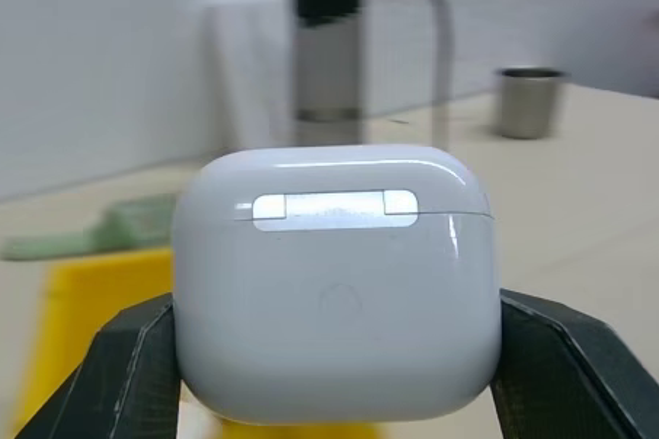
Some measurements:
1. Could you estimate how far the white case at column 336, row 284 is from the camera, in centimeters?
Estimated at 8.8 centimeters.
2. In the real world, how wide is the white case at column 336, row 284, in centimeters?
Looks like 5.2 centimeters.
